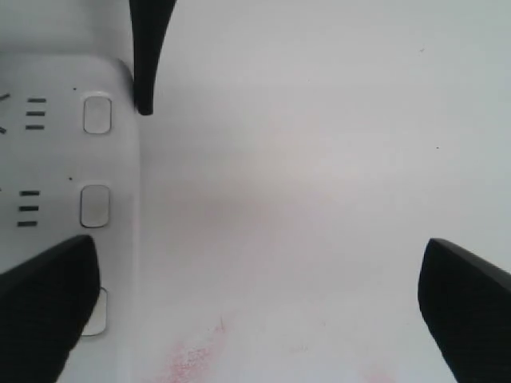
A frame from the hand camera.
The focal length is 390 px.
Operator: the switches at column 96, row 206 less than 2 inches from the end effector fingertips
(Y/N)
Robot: N
